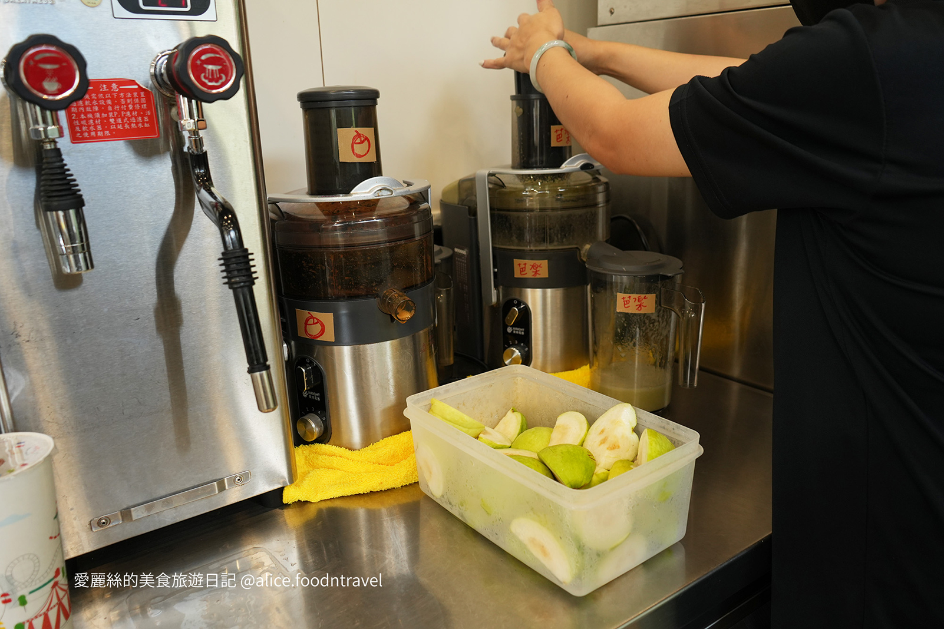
the plastic pitcher at pixel (x=642, y=325) width ... 150 mm
foreground pick, the plastic pitcher at pixel (x=642, y=325) vs the short sleeve ... the short sleeve
viewer distance to the yellow towel at pixel (x=351, y=469) ... 1171 mm
